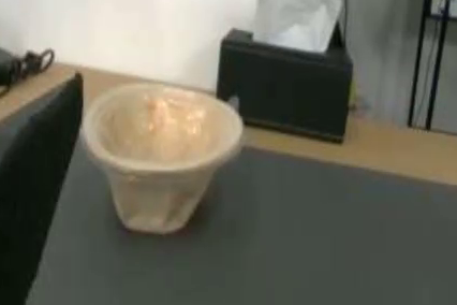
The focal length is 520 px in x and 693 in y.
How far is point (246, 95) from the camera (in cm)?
77.6
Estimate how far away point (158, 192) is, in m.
0.436
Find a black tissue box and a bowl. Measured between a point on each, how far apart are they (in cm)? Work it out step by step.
Black tissue box: pixel (294, 92), depth ≈ 76.7 cm
Bowl: pixel (158, 141), depth ≈ 56.7 cm
Offset in the image plane ≈ 17.6 cm
Depth offset = 76.7 − 56.7 = 20.0 cm
Total distance = √(offset in the image plane² + depth offset²) = √(17.6² + 20.0²) = 26.6 cm
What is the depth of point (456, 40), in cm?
281.4
